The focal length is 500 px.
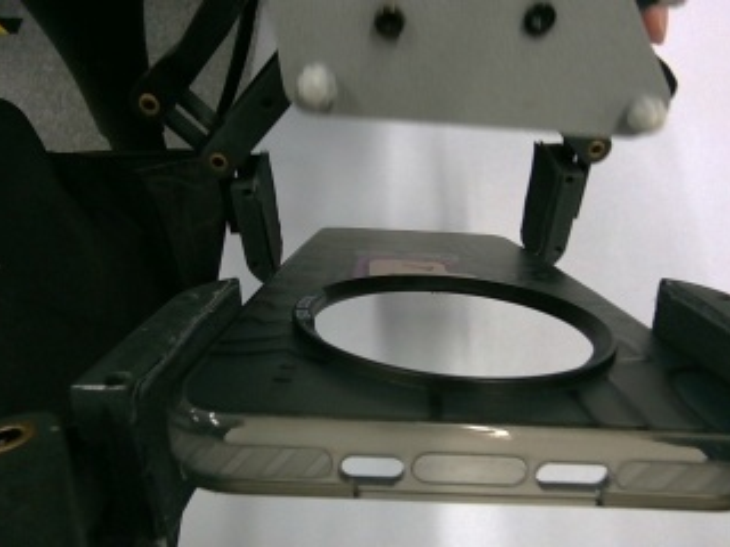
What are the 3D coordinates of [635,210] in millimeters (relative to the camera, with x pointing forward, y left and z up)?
(259, -148, 34)

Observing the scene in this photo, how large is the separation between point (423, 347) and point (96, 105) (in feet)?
1.389

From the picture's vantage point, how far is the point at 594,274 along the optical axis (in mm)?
245

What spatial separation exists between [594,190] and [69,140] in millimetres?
1179

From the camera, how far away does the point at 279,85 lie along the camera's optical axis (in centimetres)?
13.1

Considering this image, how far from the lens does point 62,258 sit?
26.3 cm

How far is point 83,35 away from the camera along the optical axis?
0.403 m

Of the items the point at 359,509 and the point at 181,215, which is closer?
the point at 359,509

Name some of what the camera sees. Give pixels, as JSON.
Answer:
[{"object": "case", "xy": [457, 388]}]

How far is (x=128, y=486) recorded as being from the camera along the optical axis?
0.063m

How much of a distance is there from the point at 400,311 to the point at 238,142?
12.4 centimetres

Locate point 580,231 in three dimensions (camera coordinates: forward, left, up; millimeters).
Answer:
(255, -114, 22)

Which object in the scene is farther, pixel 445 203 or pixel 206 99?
pixel 206 99

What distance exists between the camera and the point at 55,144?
1123 millimetres

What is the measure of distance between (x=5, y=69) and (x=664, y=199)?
1431mm

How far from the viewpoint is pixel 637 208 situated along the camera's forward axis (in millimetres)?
260

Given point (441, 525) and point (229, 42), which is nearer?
point (441, 525)

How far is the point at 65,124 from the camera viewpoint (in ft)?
3.735
